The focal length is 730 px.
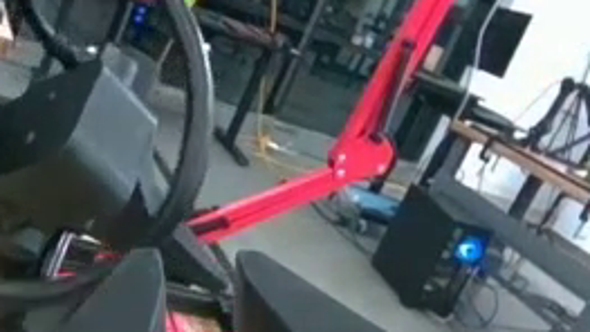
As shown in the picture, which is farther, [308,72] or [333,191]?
[308,72]

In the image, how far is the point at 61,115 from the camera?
237mm

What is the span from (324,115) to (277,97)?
0.388 m

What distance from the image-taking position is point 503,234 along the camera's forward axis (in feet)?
11.965

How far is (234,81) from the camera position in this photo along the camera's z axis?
5.249 metres

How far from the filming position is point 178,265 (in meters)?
0.327

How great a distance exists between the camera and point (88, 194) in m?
0.239

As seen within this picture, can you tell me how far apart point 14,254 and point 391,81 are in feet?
1.377

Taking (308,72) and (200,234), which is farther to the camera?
(308,72)

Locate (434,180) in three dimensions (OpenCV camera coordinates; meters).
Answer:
(0.677, 0.072, 3.904)

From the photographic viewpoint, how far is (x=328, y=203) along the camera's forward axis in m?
4.575

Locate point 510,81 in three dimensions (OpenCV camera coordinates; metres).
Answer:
(1.180, -0.479, 4.420)

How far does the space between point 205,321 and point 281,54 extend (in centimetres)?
460.5

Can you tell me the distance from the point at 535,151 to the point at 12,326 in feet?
12.670

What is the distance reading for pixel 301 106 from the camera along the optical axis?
17.824 feet

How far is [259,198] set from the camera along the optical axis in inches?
24.55

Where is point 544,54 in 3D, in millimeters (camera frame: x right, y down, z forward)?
(1437, -663, 4674)

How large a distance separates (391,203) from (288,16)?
1537 mm

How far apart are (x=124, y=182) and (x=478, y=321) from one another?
3.767 m

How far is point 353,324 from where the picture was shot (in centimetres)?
8.3
